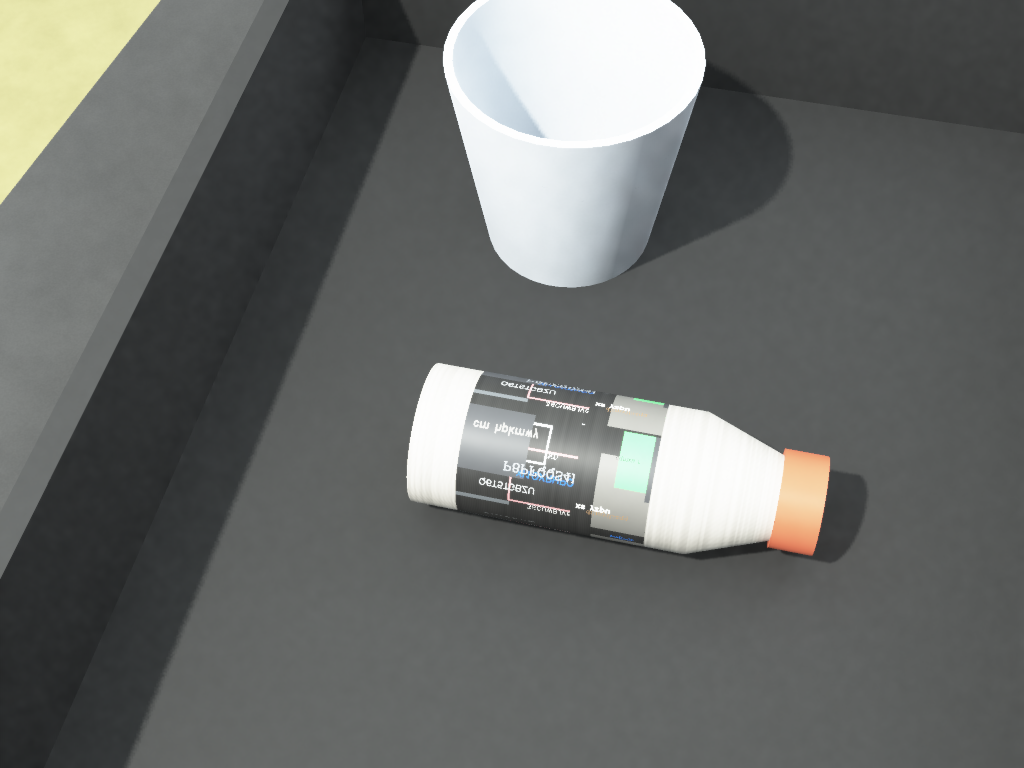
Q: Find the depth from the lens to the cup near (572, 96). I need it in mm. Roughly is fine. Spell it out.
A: Five hundred fourteen millimetres.
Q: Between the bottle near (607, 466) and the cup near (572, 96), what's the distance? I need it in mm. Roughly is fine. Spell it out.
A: One hundred sixty-two millimetres.
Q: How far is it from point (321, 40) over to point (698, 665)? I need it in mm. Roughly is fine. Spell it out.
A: Two hundred sixty-nine millimetres.
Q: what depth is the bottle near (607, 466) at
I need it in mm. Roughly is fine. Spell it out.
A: Four hundred fourteen millimetres.
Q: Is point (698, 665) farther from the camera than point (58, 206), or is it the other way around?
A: Point (58, 206).
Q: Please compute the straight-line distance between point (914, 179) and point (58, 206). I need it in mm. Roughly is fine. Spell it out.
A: Three hundred twenty millimetres.
